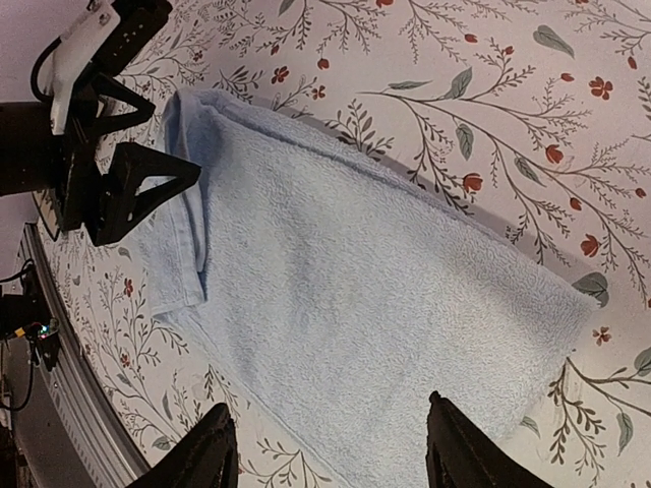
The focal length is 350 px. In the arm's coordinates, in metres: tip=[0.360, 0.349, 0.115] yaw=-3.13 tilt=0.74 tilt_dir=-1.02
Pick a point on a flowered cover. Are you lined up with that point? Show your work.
Flowered cover: pixel (510, 106)
Spot straight below the gripper: (405, 363)
Error right in the image ≈ 0.076 m
Error up in the image ≈ 0.144 m
Image right, in the arm's axes = (cos(yaw), sin(yaw)) = (cos(-3.13), sin(-3.13)) = (-1.000, -0.012)
Image up, in the arm's axes = (-sin(yaw), cos(yaw)) = (0.012, -1.000)
Move = error right · image right + error up · image up = 0.076 · (-1.000, -0.012) + 0.144 · (0.012, -1.000) = (-0.074, -0.145) m
Target = tip + move = (0.360, 0.349) + (-0.074, -0.145) = (0.286, 0.204) m
Distance to move = √((-0.074)² + (-0.145)²) = 0.163 m
Lined up (within 0.02 m)? 0.163 ≥ 0.02, so no
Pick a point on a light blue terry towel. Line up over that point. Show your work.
Light blue terry towel: pixel (358, 299)
Spot straight below the gripper: (405, 363)
Error right in the image ≈ -0.026 m
Error up in the image ≈ 0.036 m
Image right, in the arm's axes = (cos(yaw), sin(yaw)) = (cos(-3.13), sin(-3.13)) = (-1.000, -0.012)
Image up, in the arm's axes = (-sin(yaw), cos(yaw)) = (0.012, -1.000)
Move = error right · image right + error up · image up = -0.026 · (-1.000, -0.012) + 0.036 · (0.012, -1.000) = (0.026, -0.036) m
Target = tip + move = (0.360, 0.349) + (0.026, -0.036) = (0.386, 0.313) m
Distance to move = √(0.026² + (-0.036)²) = 0.044 m
Lined up before the move (within 0.02 m)? 0.044 ≥ 0.02, so no
